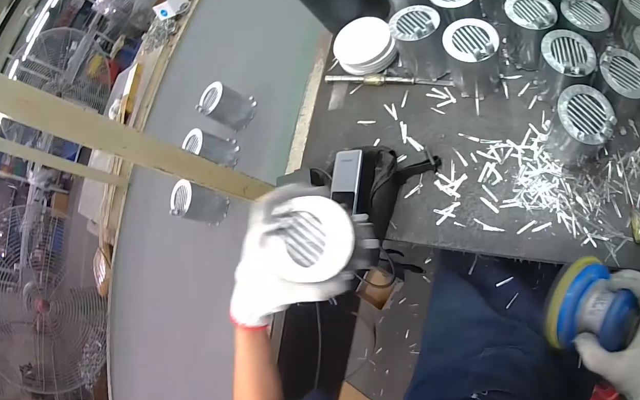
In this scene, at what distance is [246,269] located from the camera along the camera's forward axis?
35.1cm

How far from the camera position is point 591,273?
236 millimetres

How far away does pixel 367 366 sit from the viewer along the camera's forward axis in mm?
1238

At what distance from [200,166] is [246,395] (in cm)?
33.3

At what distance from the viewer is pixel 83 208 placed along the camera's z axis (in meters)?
1.325

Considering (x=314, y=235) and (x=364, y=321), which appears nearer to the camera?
(x=314, y=235)

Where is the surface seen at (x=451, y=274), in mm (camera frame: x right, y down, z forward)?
(264, 150, 585)

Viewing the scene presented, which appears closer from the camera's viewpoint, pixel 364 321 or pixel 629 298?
pixel 629 298

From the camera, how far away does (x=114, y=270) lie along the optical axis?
3.496ft

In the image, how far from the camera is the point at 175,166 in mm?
418

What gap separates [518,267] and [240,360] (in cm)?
52.0

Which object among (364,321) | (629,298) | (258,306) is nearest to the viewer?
(629,298)

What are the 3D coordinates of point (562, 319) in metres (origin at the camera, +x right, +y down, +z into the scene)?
(0.247, 0.123, 0.236)

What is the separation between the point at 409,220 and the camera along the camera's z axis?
0.501m

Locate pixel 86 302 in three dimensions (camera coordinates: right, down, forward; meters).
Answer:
(-1.689, 0.718, 1.725)

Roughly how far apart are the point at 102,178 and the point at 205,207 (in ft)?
2.479

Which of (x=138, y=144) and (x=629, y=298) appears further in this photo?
(x=138, y=144)

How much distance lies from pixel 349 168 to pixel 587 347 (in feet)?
1.407

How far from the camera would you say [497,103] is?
18.17 inches

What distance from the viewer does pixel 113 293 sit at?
1.041 meters

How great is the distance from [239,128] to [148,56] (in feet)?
3.121

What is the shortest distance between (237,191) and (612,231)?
24.20 inches

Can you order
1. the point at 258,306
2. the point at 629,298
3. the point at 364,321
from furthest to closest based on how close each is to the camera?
the point at 364,321
the point at 258,306
the point at 629,298
